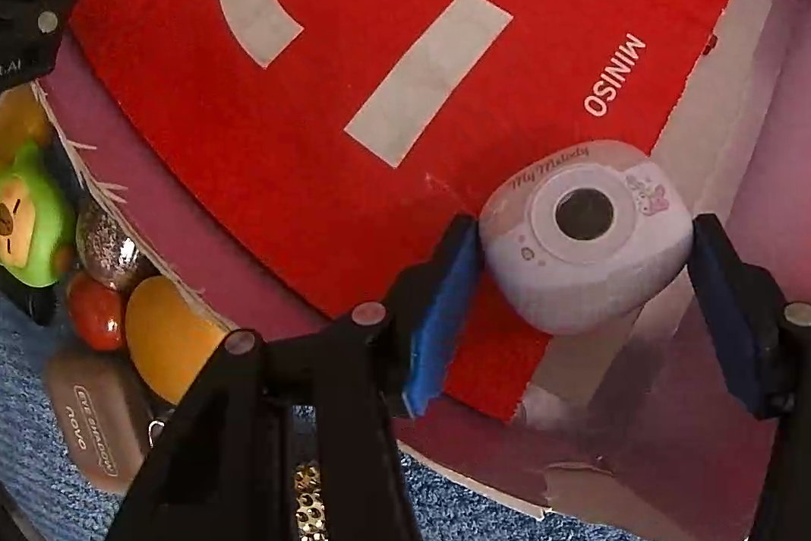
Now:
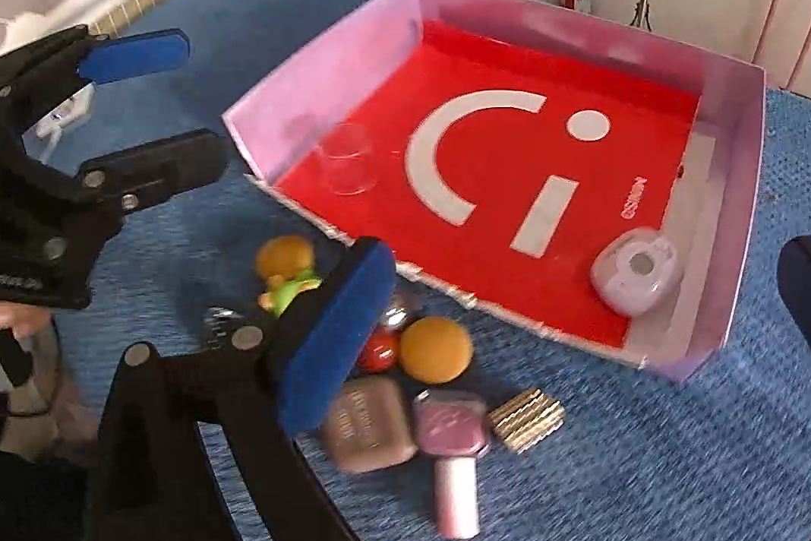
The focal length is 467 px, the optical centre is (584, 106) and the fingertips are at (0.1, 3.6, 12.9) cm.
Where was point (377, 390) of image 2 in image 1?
[103, 390]
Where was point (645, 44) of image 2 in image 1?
out of view
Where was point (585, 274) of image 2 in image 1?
[471, 219]
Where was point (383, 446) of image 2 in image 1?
[120, 480]
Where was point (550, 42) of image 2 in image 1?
out of view
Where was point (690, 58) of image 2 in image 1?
out of view
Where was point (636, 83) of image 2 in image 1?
out of view
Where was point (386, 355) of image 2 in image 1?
[111, 328]
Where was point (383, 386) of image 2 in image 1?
[110, 385]
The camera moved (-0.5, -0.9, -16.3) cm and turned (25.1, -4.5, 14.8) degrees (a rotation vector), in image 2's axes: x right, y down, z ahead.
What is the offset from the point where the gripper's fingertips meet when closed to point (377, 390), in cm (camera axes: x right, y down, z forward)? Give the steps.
Same point in image 1: (103, 390)
Lens distortion: too large to triangulate
Depth by eye ≈ 18.0 cm
Right of the camera ≈ -10.1 cm
Down from the camera ≈ 13.9 cm
Offset = (right, down, depth) − fingertips = (-10.1, 13.9, 18.0) − (0.1, 3.6, 12.9) = (-10.2, 10.3, 5.1) cm
If I closed now, would that point be between the fingertips? no
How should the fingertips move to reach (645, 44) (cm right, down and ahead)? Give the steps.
Same point in image 1: out of view, so can't triangulate
Depth by eye ≈ 34.9 cm
Right of the camera = (x − centre x) × depth ÷ focal length = (645 − 584) × 34.9 ÷ 467 = 4.6 cm
Down from the camera = (y − centre y) × depth ÷ focal length = (44 − 106) × 34.9 ÷ 467 = -4.6 cm
Offset = (right, down, depth) − fingertips = (4.6, -4.6, 34.9) − (0.1, 3.6, 12.9) = (4.5, -8.2, 22.0) cm
If I closed now, would that point be between the fingertips? no
